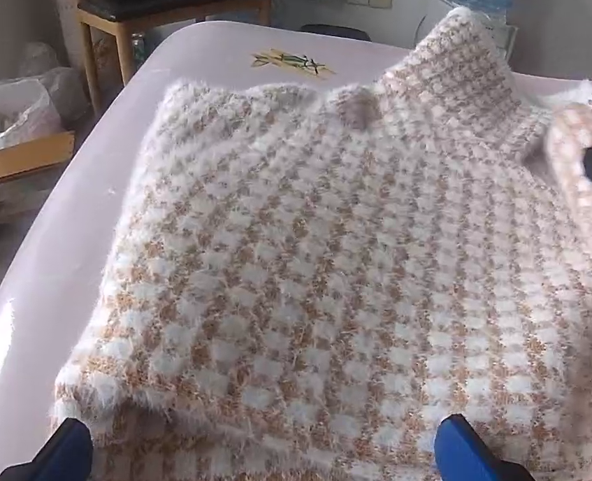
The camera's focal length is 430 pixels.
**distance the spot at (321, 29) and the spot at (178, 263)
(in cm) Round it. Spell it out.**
One hundred forty centimetres

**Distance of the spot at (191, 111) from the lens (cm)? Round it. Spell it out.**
Twenty centimetres

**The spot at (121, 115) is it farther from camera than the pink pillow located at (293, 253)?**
Pink pillow not visible

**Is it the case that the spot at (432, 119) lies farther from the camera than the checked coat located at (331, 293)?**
Yes

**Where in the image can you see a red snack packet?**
Not visible

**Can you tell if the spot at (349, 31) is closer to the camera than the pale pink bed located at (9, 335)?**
No

